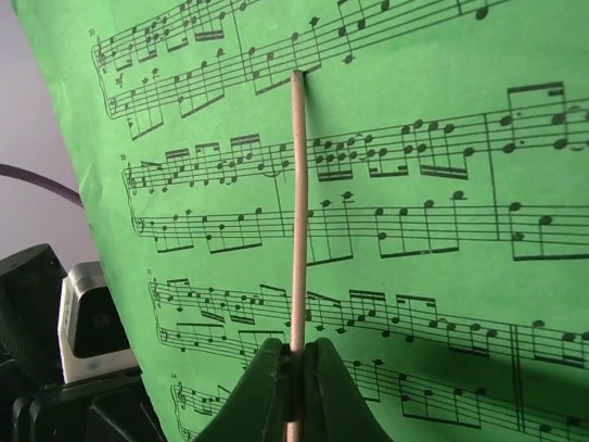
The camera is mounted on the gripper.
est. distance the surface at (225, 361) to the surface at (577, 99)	11.7 cm
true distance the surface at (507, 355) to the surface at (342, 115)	5.8 cm
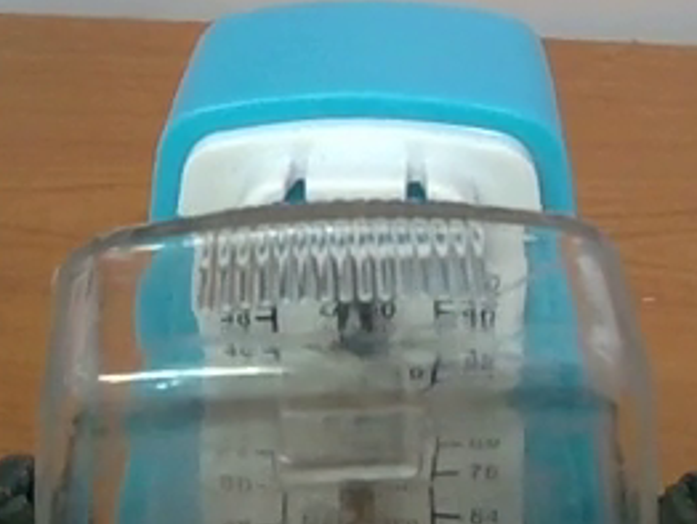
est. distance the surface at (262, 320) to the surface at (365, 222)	1.1 cm
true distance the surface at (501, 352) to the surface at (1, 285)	34.9 cm
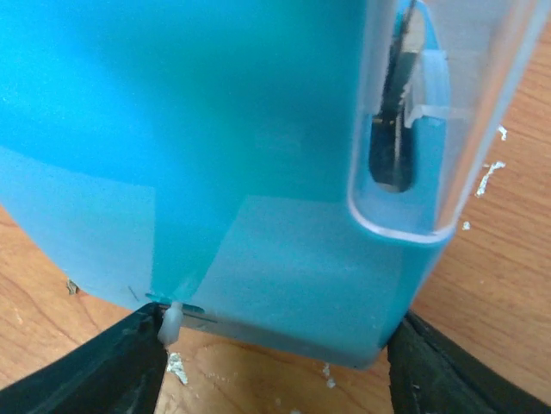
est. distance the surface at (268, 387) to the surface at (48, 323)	8.7 cm
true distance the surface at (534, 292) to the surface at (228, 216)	12.4 cm
